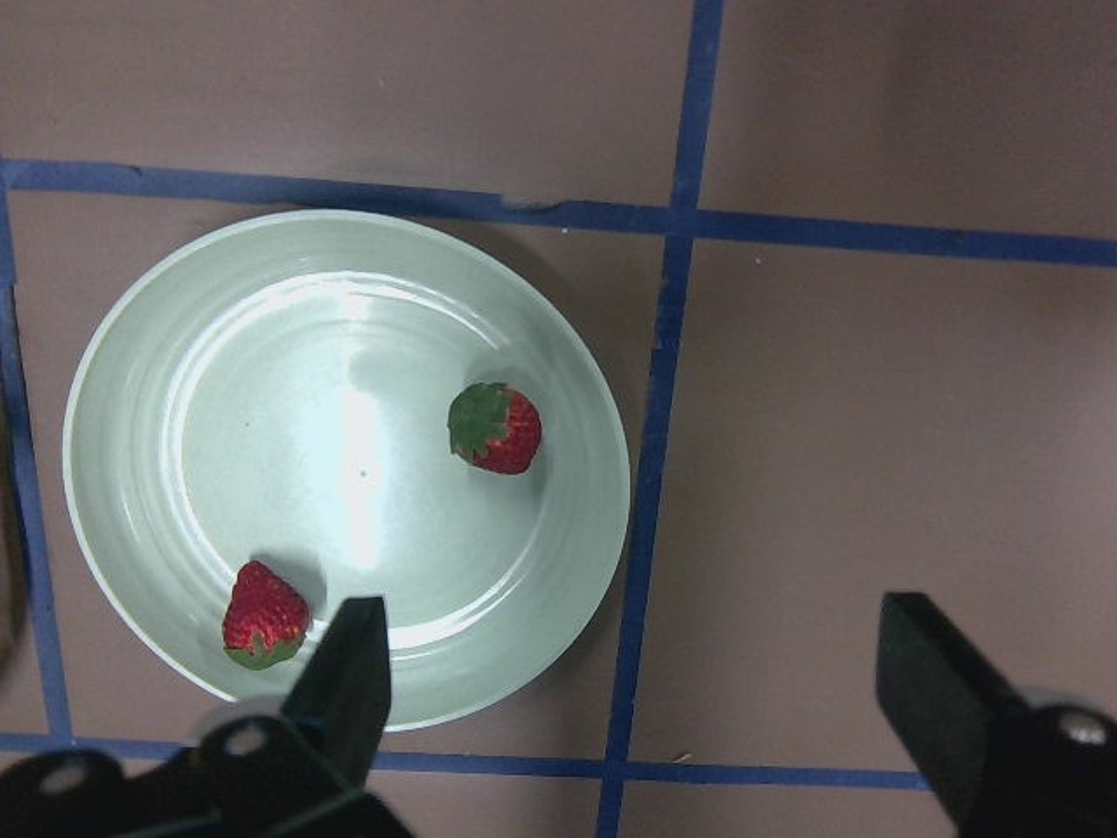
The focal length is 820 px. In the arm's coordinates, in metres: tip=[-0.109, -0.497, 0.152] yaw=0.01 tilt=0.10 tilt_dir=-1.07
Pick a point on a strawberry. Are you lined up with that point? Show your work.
Strawberry: at (494, 423)
Where the gripper would land: (595, 413)
Error right in the picture ~ -0.035 m
Error up in the picture ~ 0.001 m
Picture right, in the arm's axes = (cos(yaw), sin(yaw)) = (cos(0.01), sin(0.01)) = (1.000, 0.010)
Picture up, in the arm's axes = (-sin(yaw), cos(yaw)) = (-0.010, 1.000)
Move = error right * picture right + error up * picture up = -0.035 * (1.000, 0.010) + 0.001 * (-0.010, 1.000) = (-0.035, 0.001) m
Goal = tip + move = (-0.109, -0.497) + (-0.035, 0.001) = (-0.144, -0.496) m
Distance to move = sqrt((-0.035)**2 + 0.001**2) = 0.035 m
Lined up (within 0.02 m)? 0.035 >= 0.02, so no
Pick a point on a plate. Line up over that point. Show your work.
Plate: at (266, 388)
Where the gripper would land: (595, 413)
Error right in the picture ~ -0.119 m
Error up in the picture ~ 0.009 m
Picture right, in the arm's axes = (cos(yaw), sin(yaw)) = (cos(0.01), sin(0.01)) = (1.000, 0.010)
Picture up, in the arm's axes = (-sin(yaw), cos(yaw)) = (-0.010, 1.000)
Move = error right * picture right + error up * picture up = -0.119 * (1.000, 0.010) + 0.009 * (-0.010, 1.000) = (-0.119, 0.008) m
Goal = tip + move = (-0.109, -0.497) + (-0.119, 0.008) = (-0.228, -0.489) m
Distance to move = sqrt((-0.119)**2 + 0.008**2) = 0.119 m
Already lined up (within 0.02 m)? 0.119 >= 0.02, so no
